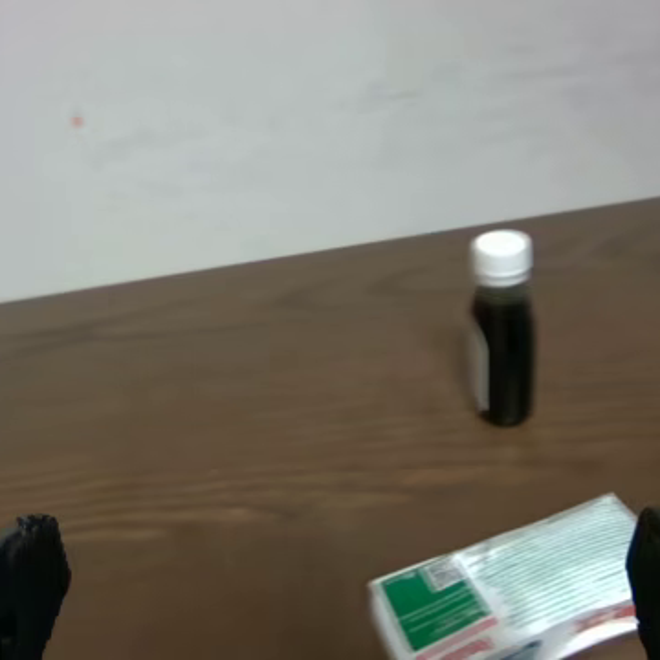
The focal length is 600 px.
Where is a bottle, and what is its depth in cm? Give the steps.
Pixel: (501, 248)
Edge pixels: (472, 329), (532, 329)
Apparent size = 532 - 472 = 60 px
Actual size ≈ 3.3 cm
Distance from the camera = focal length · actual size / apparent size = 600 · 3.3 / 60 = 33.0 cm
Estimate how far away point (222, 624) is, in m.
0.28
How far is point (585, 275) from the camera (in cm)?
49.9
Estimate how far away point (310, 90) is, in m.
0.55
